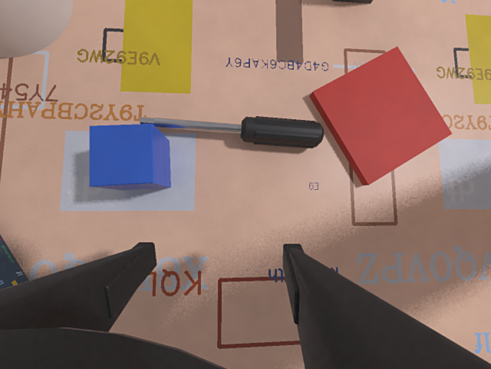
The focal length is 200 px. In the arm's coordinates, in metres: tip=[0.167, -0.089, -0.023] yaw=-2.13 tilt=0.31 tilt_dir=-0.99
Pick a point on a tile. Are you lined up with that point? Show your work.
Tile: pixel (380, 115)
Where the gripper would land: (222, 236)
Offset right in the picture ≈ 0.121 m
Offset up in the picture ≈ 0.091 m
Picture right, in the arm's axes = (cos(yaw), sin(yaw)) = (cos(-2.13), sin(-2.13)) = (-0.531, -0.848)
Picture up, in the arm's axes = (-sin(yaw), cos(yaw)) = (0.848, -0.531)
Move = offset right × picture right + offset up × picture up = 0.121 × (-0.531, -0.848) + 0.091 × (0.848, -0.531) = (0.013, -0.151) m
Target = tip + move = (0.167, -0.089) + (0.013, -0.151) = (0.180, -0.240) m
Length of the move = √(0.013² + (-0.151)²) = 0.152 m
Lined up (within 0.02 m)? 0.152 ≥ 0.02, so no
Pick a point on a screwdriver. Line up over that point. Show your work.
Screwdriver: pixel (255, 130)
Where the gripper would land: (222, 236)
Offset right in the picture ≈ 0.022 m
Offset up in the picture ≈ 0.073 m
Picture right, in the arm's axes = (cos(yaw), sin(yaw)) = (cos(-2.13), sin(-2.13)) = (-0.531, -0.848)
Picture up, in the arm's axes = (-sin(yaw), cos(yaw)) = (0.848, -0.531)
Move = offset right × picture right + offset up × picture up = 0.022 × (-0.531, -0.848) + 0.073 × (0.848, -0.531) = (0.050, -0.057) m
Target = tip + move = (0.167, -0.089) + (0.050, -0.057) = (0.217, -0.146) m
Length of the move = √(0.050² + (-0.057)²) = 0.076 m
Lined up before moving (within 0.02 m)? 0.076 ≥ 0.02, so no
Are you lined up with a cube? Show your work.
Cube: pixel (128, 157)
Where the gripper would land: (222, 236)
Offset right in the picture ≈ -0.052 m
Offset up in the picture ≈ 0.050 m
Picture right, in the arm's axes = (cos(yaw), sin(yaw)) = (cos(-2.13), sin(-2.13)) = (-0.531, -0.848)
Picture up, in the arm's axes = (-sin(yaw), cos(yaw)) = (0.848, -0.531)
Move = offset right × picture right + offset up × picture up = -0.052 × (-0.531, -0.848) + 0.050 × (0.848, -0.531) = (0.070, 0.018) m
Target = tip + move = (0.167, -0.089) + (0.070, 0.018) = (0.237, -0.071) m
Length of the move = √(0.070² + 0.018²) = 0.072 m
Lined up (within 0.02 m)? 0.072 ≥ 0.02, so no
